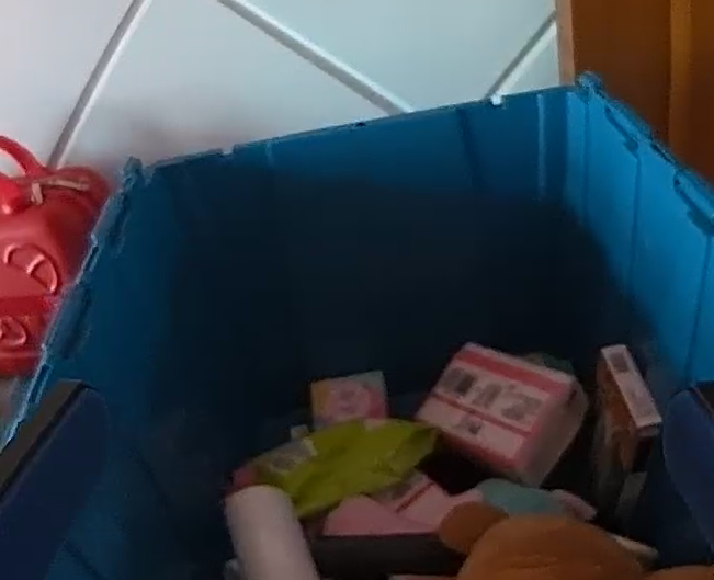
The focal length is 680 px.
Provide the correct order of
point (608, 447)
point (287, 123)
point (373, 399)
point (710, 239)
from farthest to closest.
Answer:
1. point (287, 123)
2. point (373, 399)
3. point (608, 447)
4. point (710, 239)

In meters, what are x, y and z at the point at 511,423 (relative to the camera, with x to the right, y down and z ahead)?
(0.119, 0.106, 0.513)

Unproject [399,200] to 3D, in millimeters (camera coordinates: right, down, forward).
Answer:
(37, -78, 582)

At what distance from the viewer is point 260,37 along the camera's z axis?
2.461 ft

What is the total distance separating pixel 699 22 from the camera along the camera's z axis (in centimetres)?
60.3

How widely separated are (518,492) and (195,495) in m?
0.238

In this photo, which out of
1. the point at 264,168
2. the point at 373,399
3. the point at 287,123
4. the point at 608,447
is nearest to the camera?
the point at 608,447

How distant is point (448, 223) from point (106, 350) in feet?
1.052

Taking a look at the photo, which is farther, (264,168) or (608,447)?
(264,168)

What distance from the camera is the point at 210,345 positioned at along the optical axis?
59.4 cm

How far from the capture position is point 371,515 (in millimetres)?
471

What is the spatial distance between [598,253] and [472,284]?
0.442 ft

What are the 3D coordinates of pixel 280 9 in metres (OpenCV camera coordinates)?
(-0.092, -0.322, 0.732)

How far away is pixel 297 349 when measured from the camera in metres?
0.665

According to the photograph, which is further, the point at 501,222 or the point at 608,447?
the point at 501,222

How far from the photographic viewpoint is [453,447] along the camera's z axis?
1.775 ft

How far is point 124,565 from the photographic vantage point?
34.9 centimetres

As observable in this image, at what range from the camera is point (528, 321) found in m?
0.659

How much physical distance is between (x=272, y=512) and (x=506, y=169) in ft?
1.139

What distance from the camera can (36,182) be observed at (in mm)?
707

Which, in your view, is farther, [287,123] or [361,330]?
[287,123]

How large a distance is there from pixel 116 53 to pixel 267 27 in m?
0.190

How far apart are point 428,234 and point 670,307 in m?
0.246
